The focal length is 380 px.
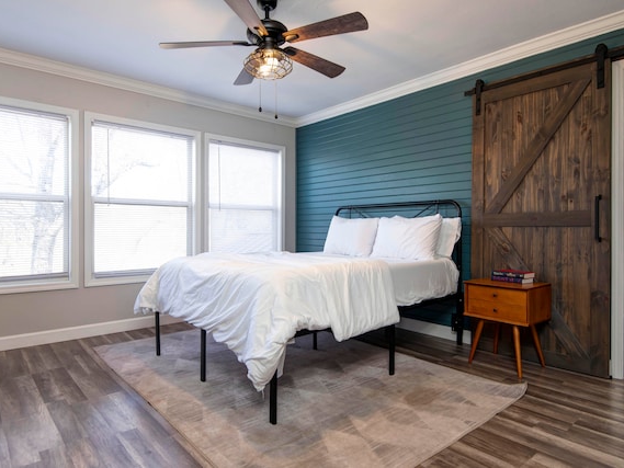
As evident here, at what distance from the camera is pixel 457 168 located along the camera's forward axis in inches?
153

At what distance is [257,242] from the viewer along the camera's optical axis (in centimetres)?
547

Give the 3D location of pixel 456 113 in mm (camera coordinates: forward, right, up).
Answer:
(3894, 1474, 1229)

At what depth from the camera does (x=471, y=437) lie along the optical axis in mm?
2055

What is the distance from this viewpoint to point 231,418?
2.24 metres

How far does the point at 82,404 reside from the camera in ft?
7.98

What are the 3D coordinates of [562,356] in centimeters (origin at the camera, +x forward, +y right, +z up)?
(310, 203, -100)

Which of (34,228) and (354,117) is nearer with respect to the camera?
(34,228)

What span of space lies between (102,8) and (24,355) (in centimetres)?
299

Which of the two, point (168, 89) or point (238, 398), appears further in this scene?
point (168, 89)

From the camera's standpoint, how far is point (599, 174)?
295 centimetres

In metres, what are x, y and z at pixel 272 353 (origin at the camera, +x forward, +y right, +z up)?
(2.04, -0.21, -0.64)

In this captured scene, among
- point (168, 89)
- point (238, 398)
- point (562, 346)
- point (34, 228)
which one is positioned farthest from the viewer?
point (168, 89)

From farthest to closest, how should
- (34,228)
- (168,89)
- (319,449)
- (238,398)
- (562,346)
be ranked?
(168,89) → (34,228) → (562,346) → (238,398) → (319,449)

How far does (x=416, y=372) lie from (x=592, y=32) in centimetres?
300

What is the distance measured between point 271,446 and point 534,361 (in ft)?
8.11

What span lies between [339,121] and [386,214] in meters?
1.53

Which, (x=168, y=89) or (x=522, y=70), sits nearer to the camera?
(x=522, y=70)

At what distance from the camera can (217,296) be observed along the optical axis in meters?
2.55

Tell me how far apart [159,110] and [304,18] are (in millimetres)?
2332

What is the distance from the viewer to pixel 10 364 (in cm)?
315

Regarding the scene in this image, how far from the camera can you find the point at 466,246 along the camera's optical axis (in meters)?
3.84

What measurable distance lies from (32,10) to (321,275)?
115 inches
